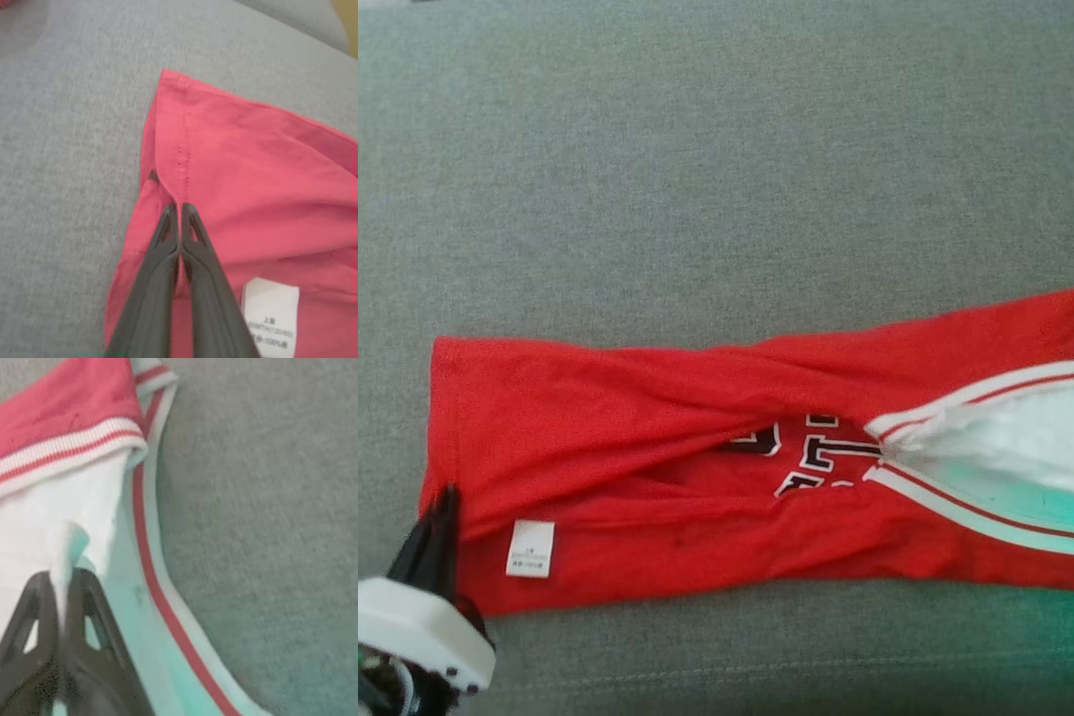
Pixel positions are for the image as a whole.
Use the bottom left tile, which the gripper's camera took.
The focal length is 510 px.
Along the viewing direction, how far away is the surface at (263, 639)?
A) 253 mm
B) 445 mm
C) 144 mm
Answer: C)
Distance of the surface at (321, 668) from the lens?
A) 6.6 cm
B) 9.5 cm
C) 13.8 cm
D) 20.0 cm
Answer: C)
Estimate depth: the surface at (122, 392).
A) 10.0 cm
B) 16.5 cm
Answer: B)
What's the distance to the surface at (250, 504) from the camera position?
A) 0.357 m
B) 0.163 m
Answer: B)
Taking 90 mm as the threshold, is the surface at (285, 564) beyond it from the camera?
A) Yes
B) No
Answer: A)
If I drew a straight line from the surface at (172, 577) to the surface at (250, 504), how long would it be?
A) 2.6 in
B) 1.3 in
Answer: B)
